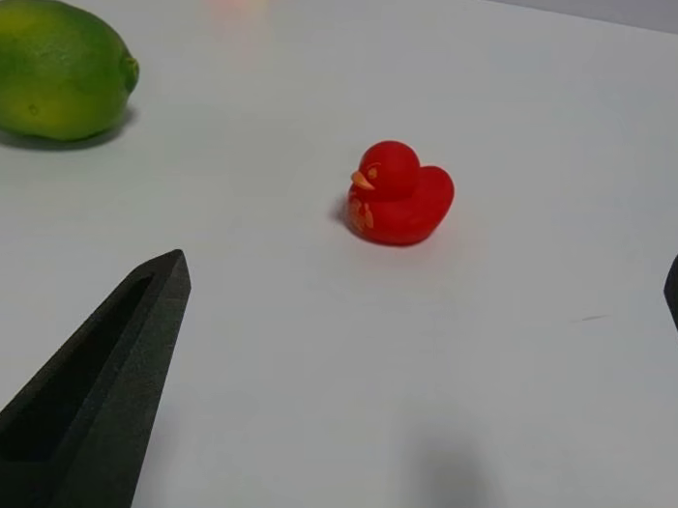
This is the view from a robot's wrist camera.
The red toy duck has a width of 4.3 cm.
